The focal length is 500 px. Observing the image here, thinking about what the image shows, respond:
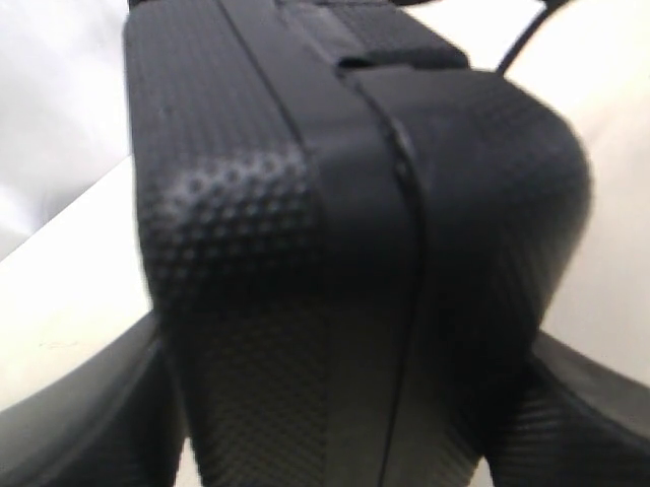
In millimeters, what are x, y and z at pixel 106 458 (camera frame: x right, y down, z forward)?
(-30, 33, 70)

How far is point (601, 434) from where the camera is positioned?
2.34 inches

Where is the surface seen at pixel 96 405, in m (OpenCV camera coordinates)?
(-0.032, 0.026, 0.072)

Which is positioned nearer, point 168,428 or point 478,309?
point 478,309

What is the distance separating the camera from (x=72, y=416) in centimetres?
6.9

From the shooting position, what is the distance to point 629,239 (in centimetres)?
24.0

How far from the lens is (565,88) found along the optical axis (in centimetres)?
32.7

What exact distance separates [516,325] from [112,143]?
539 mm

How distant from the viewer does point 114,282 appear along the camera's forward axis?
15.38 inches

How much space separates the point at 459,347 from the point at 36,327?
40.7cm

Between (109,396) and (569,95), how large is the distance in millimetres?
327

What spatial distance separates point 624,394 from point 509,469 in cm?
2.9

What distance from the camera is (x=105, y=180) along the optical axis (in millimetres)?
521

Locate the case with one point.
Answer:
[335, 203]

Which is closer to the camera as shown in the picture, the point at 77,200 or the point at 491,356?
the point at 491,356

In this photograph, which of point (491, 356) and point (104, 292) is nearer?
point (491, 356)

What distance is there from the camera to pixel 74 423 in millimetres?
67

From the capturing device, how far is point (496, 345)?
75 millimetres
